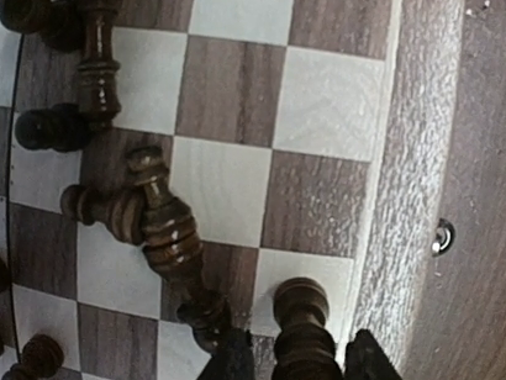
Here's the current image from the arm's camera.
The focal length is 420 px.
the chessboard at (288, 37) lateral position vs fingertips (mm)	left 4
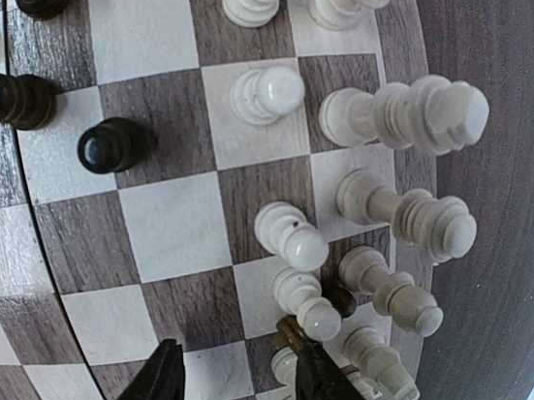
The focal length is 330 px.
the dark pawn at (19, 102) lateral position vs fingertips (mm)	left 51
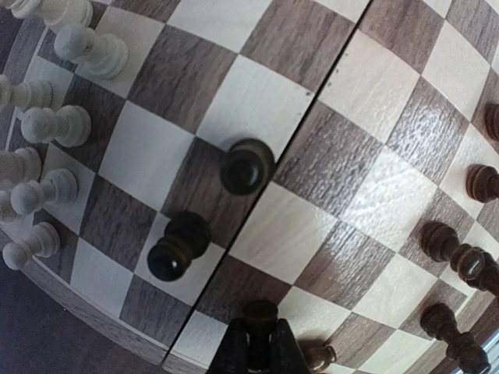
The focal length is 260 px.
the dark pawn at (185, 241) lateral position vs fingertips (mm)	left 22
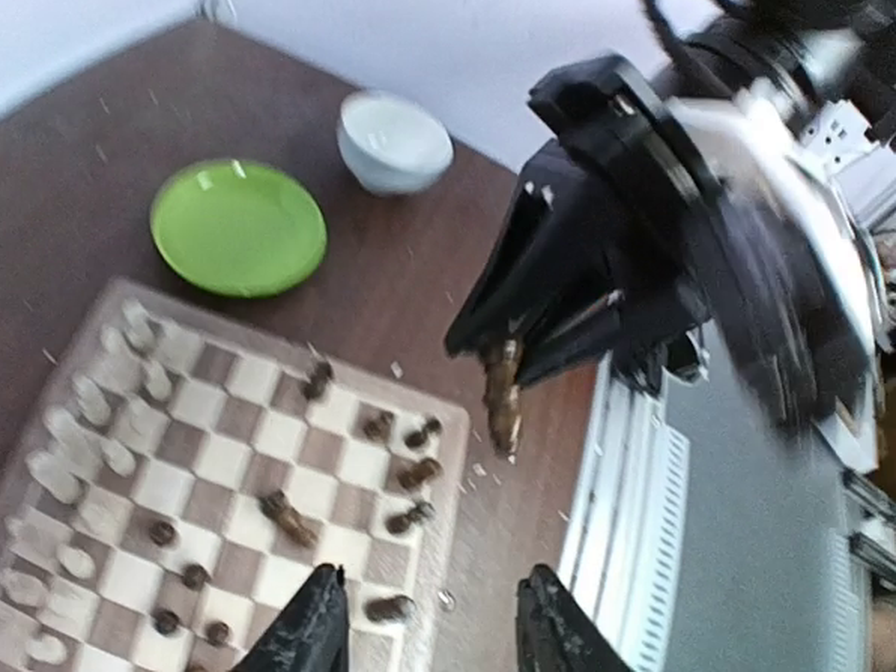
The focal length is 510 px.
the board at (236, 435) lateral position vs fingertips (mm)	left 126
